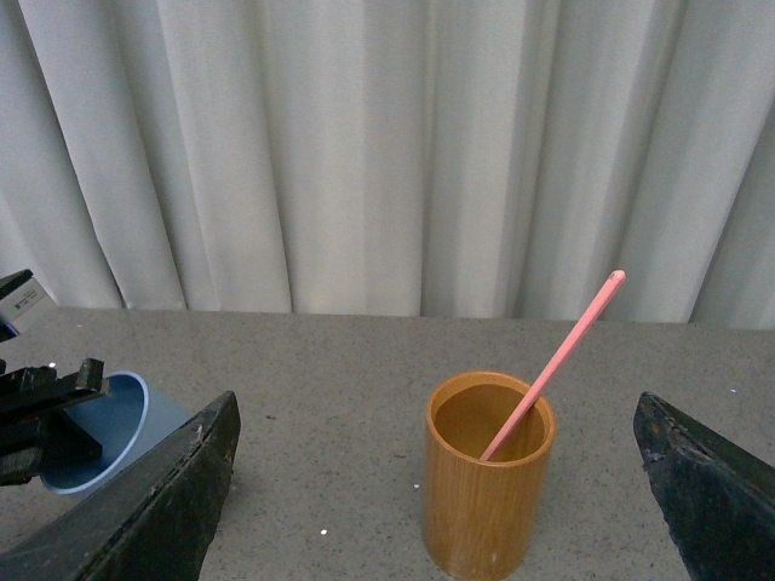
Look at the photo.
How far is the cup at x=480, y=505 displaced sideways from the gripper fingers? Answer: It's 1.9 inches right.
the depth at the cup at x=480, y=505? Answer: About 11.7 inches from the camera.
